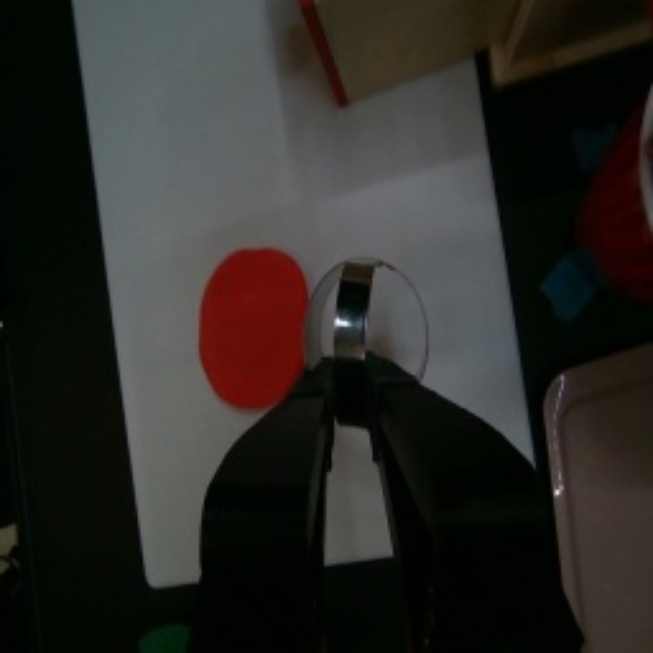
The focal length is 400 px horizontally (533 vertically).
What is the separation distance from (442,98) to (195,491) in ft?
0.748

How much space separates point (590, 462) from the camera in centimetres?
21.1

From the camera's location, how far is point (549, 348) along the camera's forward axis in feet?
0.705

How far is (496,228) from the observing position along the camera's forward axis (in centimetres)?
21.9

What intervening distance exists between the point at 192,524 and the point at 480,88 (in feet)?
0.846

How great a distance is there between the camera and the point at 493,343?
21.9 centimetres

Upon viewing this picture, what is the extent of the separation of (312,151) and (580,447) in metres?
0.193

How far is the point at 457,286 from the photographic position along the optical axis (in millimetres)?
222

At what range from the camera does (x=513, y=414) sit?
8.58 inches

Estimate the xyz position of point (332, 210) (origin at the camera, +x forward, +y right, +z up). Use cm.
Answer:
(23.3, 0.5, 5.1)

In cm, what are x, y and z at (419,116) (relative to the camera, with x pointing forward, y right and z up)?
(22.5, 5.4, 9.0)

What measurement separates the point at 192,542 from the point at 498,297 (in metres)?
0.213

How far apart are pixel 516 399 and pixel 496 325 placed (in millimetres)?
32

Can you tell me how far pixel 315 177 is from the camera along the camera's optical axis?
0.773 ft

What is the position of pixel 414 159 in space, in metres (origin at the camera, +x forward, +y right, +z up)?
(0.226, 0.051, 0.071)

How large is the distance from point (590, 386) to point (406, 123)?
5.75 inches

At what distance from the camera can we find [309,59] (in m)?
0.238

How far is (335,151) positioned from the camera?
0.767ft
